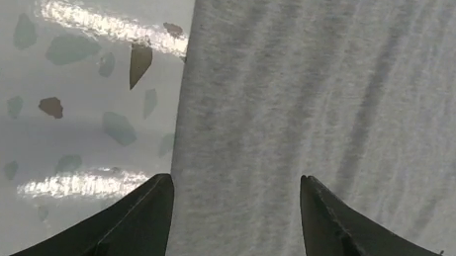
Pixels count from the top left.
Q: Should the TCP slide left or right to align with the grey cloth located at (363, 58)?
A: right
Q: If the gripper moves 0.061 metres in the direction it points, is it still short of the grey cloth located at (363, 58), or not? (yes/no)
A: Yes.
